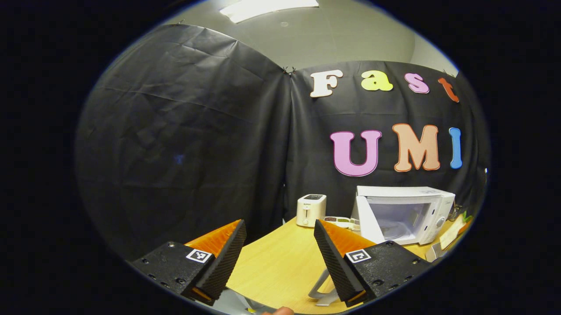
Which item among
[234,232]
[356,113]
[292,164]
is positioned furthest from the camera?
[292,164]

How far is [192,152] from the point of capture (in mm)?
446

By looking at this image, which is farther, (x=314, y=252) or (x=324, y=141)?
(x=324, y=141)

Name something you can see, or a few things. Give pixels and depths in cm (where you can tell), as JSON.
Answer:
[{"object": "white toaster", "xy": [311, 209], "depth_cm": 61.6}, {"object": "small dish", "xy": [339, 219], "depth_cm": 65.0}, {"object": "white bracket", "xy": [322, 289]}, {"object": "microwave", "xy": [405, 215]}]

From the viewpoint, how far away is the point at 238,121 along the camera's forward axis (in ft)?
2.063

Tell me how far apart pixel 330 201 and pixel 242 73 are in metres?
0.995

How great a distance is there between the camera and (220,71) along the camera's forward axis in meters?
0.510

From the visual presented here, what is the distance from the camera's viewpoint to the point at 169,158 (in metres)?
0.369

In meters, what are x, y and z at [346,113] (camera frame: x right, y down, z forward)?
(0.422, -0.331, 0.769)

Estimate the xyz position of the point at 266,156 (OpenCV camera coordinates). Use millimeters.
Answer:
(-78, -21, 793)

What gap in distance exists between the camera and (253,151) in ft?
2.316

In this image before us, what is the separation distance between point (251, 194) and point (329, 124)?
66.5 centimetres

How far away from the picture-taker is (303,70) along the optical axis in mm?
1046

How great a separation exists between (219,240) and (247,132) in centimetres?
63.9

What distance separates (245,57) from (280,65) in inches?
24.36

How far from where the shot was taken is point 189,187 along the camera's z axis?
0.429 m

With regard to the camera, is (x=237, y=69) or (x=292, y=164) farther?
(x=292, y=164)

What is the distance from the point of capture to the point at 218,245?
0.268 feet
